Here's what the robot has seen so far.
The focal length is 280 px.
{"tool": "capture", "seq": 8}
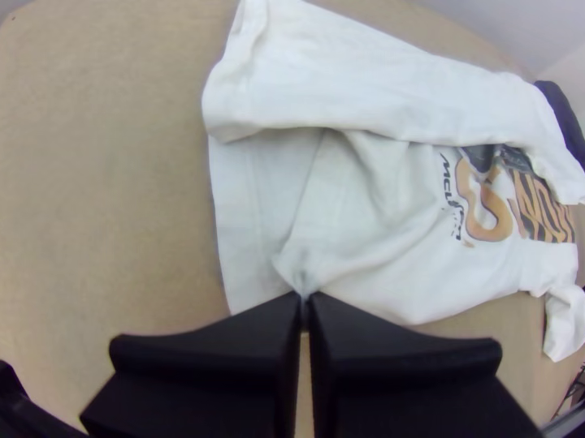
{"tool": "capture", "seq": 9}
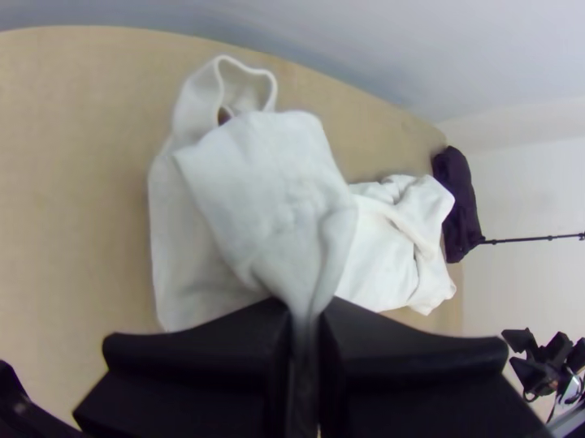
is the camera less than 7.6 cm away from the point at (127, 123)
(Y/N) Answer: N
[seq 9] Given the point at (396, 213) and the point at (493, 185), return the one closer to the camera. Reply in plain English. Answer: The point at (396, 213) is closer to the camera.
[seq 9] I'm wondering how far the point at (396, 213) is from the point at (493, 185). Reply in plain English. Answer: They're about 168.7 cm apart.
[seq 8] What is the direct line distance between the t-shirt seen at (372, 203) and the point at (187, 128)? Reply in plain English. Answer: About 13.4 cm, straight-line.
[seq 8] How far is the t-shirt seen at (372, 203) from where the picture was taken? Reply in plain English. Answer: Its depth is about 18.3 cm.
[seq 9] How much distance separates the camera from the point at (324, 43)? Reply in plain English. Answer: Depth: 44.3 cm.
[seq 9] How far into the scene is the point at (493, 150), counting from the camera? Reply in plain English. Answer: Around 146.2 cm.
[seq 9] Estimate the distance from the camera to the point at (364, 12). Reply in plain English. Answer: The depth is 35.3 cm.
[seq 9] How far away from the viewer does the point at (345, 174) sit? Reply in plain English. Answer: Estimated at 35.3 cm.
